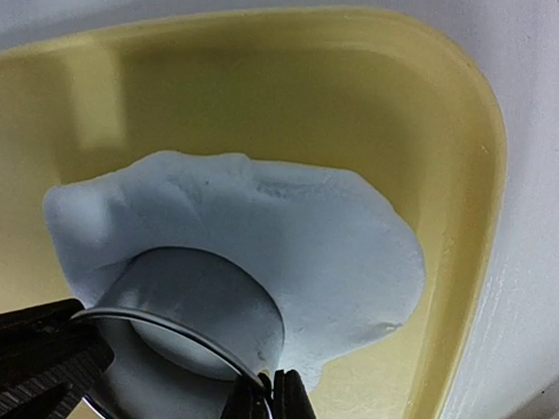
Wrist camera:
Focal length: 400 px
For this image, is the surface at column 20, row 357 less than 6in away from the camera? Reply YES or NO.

YES

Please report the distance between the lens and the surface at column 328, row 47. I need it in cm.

8.4cm

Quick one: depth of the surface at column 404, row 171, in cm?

9.4cm

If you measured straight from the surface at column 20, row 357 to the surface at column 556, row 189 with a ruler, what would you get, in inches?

5.6in

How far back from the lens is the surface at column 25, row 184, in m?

0.113m

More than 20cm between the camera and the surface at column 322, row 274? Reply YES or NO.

NO

